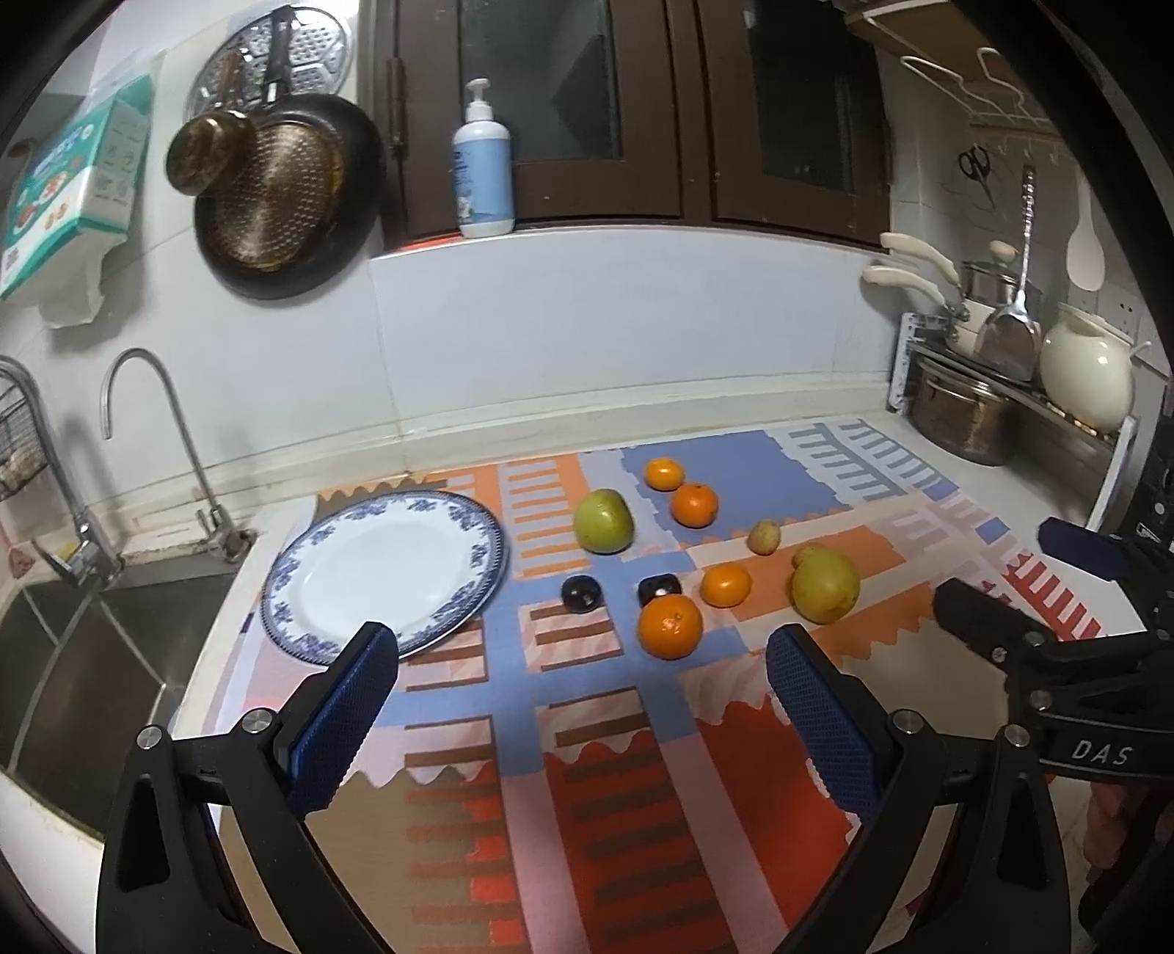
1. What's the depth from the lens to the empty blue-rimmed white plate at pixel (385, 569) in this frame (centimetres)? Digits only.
35
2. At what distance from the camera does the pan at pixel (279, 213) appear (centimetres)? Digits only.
29
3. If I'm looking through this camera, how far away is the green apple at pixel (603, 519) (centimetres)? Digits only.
34
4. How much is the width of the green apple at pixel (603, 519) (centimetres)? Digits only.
5
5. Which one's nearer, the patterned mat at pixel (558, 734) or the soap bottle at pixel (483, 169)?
patterned mat
